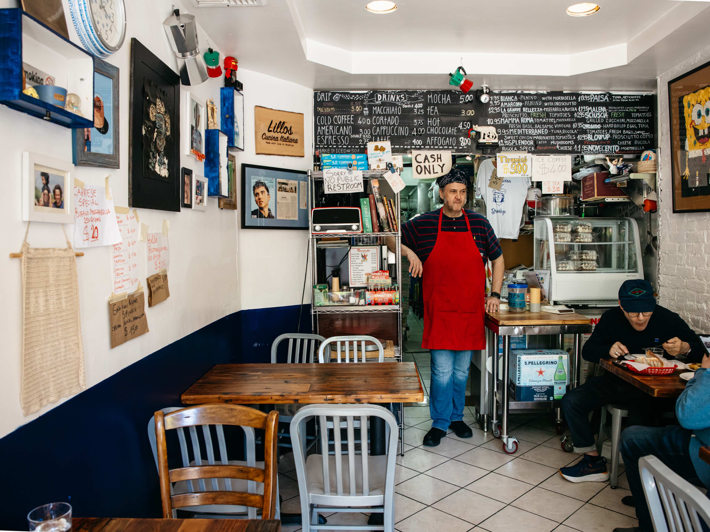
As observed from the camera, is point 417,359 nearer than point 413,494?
No

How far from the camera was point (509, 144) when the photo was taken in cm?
440

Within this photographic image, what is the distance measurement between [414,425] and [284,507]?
5.14 feet

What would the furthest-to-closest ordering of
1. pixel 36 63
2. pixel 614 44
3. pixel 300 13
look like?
pixel 614 44 > pixel 300 13 > pixel 36 63

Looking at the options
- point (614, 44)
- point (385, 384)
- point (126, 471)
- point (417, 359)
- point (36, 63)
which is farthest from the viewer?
point (417, 359)

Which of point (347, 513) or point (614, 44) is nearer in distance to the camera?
point (347, 513)

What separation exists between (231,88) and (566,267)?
3.25m

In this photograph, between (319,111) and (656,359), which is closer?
(656,359)

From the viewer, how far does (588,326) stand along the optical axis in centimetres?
371

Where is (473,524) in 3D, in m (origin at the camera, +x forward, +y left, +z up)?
(2.73, -0.64, -1.40)

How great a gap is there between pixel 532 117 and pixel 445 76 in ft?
3.00

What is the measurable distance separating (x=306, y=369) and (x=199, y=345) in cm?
64

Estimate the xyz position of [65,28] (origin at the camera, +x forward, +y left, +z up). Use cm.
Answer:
(158, 91, 75)

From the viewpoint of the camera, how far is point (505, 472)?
3336 millimetres

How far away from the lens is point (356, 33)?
361 cm

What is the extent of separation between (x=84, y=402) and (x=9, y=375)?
0.38 m

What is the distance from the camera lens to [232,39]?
333 centimetres

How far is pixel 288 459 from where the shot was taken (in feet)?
11.9

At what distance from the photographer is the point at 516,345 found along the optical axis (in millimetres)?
4090

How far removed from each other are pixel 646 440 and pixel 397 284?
6.94ft

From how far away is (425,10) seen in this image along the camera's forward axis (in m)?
3.24

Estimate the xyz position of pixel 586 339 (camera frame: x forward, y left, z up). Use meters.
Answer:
(4.23, -1.95, -0.62)

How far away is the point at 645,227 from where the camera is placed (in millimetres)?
4695
